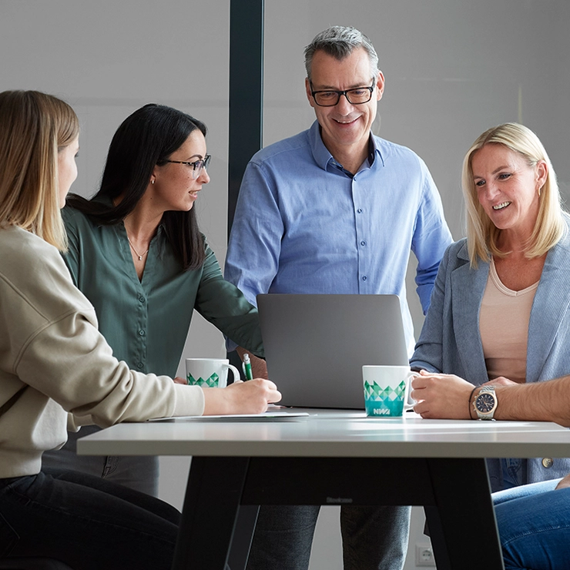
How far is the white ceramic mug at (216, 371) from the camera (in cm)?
295.0
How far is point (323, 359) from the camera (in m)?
2.920
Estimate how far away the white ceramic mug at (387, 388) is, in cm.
278.3
